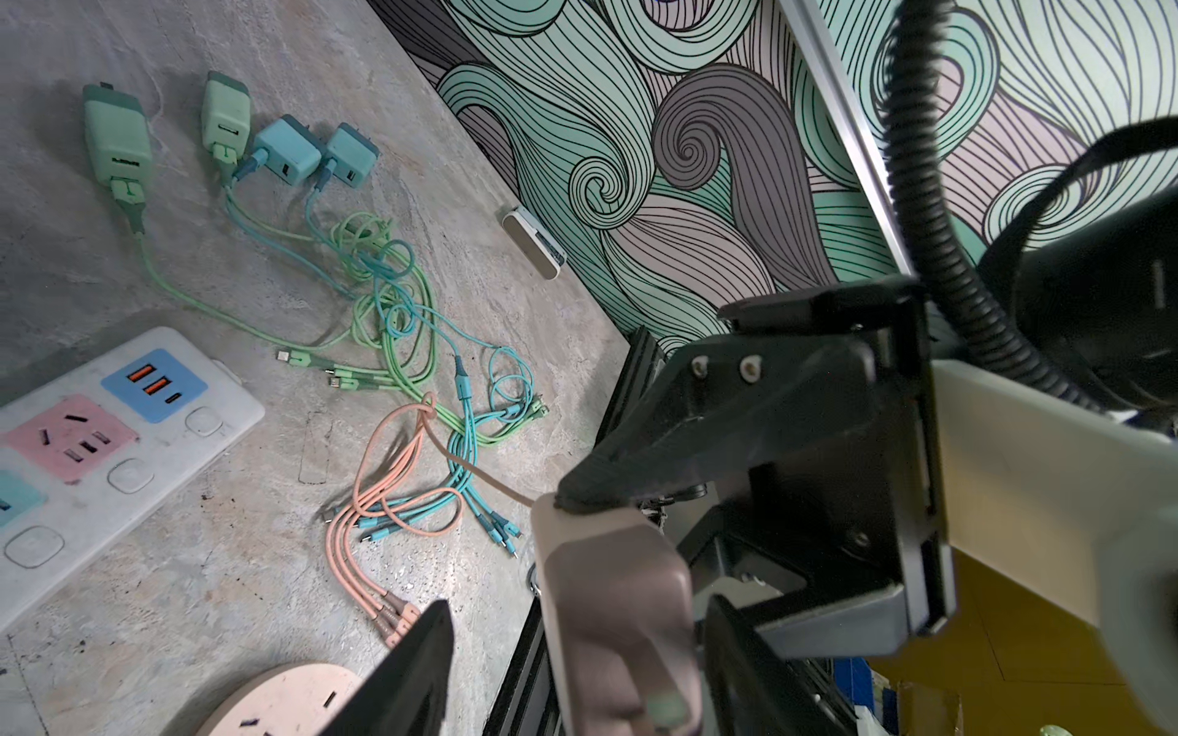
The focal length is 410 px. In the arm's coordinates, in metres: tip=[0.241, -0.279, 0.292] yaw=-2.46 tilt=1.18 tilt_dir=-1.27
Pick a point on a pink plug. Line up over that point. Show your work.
Pink plug: at (611, 605)
Going straight down, the gripper lands at: (576, 617)
Error right in the picture ~ -0.011 m (as if seen from straight overhead; perspective puts the point's pixel right of the landing spot)
Error up in the picture ~ 0.000 m
Picture right, in the arm's axes = (cos(yaw), sin(yaw)) = (cos(-2.46), sin(-2.46)) = (-0.777, -0.630)
Picture up, in the arm's axes = (-sin(yaw), cos(yaw)) = (0.630, -0.777)
Move = error right * picture right + error up * picture up = -0.011 * (-0.777, -0.630) + 0.000 * (0.630, -0.777) = (0.009, 0.007) m
Goal = tip + move = (0.241, -0.279) + (0.009, 0.007) = (0.250, -0.272) m
Distance to move = sqrt(0.009**2 + 0.007**2) = 0.011 m
Lined up before moving (within 0.02 m)? 0.011 < 0.02, so yes
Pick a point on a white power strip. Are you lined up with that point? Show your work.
White power strip: at (159, 338)
Going straight down, the gripper lands at: (576, 617)
Error right in the picture ~ -0.125 m
Error up in the picture ~ 0.153 m
Picture right, in the arm's axes = (cos(yaw), sin(yaw)) = (cos(-2.46), sin(-2.46)) = (-0.777, -0.630)
Picture up, in the arm's axes = (-sin(yaw), cos(yaw)) = (0.630, -0.777)
Move = error right * picture right + error up * picture up = -0.125 * (-0.777, -0.630) + 0.153 * (0.630, -0.777) = (0.194, -0.040) m
Goal = tip + move = (0.241, -0.279) + (0.194, -0.040) = (0.435, -0.319) m
Distance to move = sqrt(0.194**2 + (-0.040)**2) = 0.198 m
Lined up (within 0.02 m)? 0.198 >= 0.02, so no
